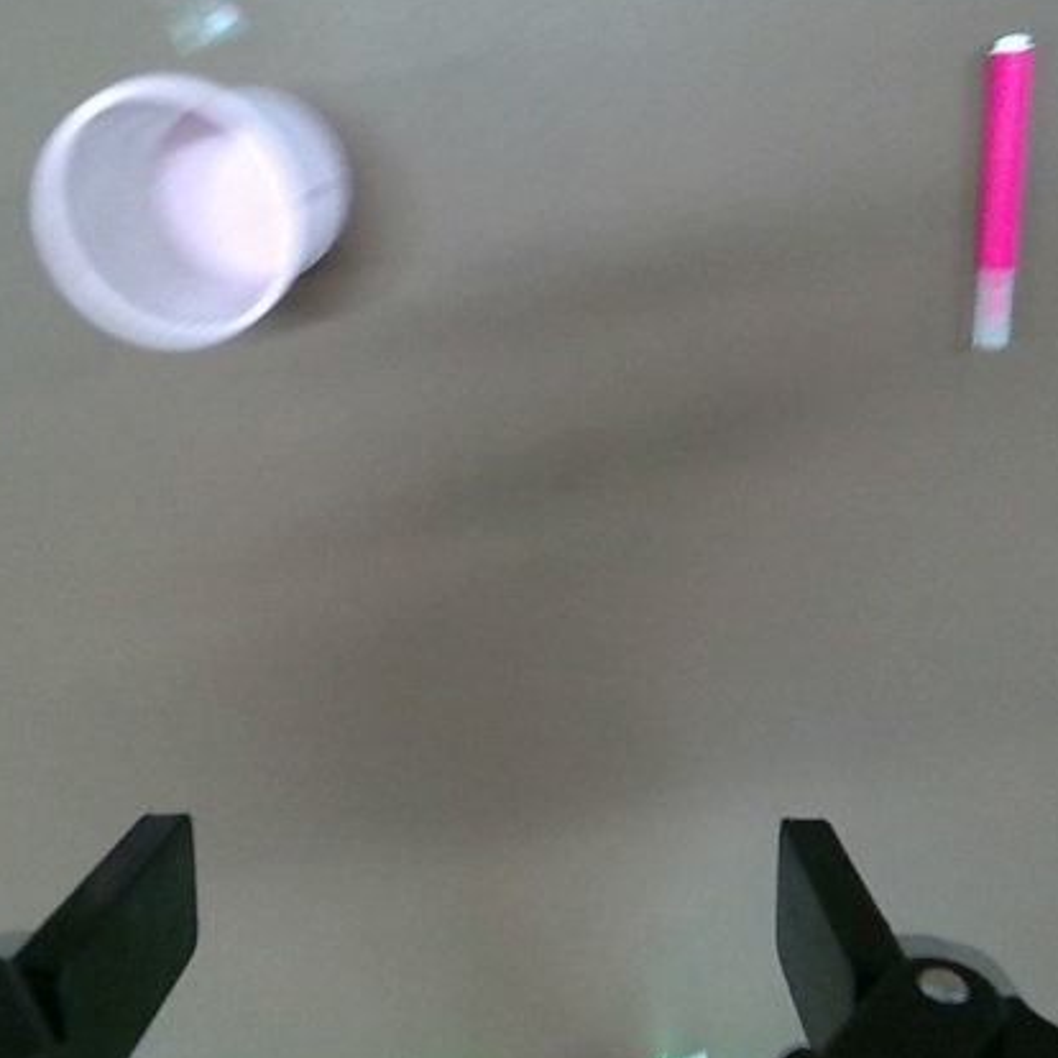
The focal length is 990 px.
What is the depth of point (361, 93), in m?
0.413
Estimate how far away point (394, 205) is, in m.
0.430
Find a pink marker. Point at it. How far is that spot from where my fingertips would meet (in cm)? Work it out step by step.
Where the fingertips would meet: pixel (490, 840), depth ≈ 16.4 cm
Pink marker: pixel (1013, 52), depth ≈ 40.4 cm
Forward = object depth - fingertip depth = 40.4 - 16.4 = 24.0 cm
Right of the fingertips ≈ 20.0 cm
Down from the fingertips ≈ -23.2 cm
Total distance = √(forward² + right² + down²) = √(24.0² + 20.0² + (-23.2)²) = 38.9 cm
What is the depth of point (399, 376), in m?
0.460
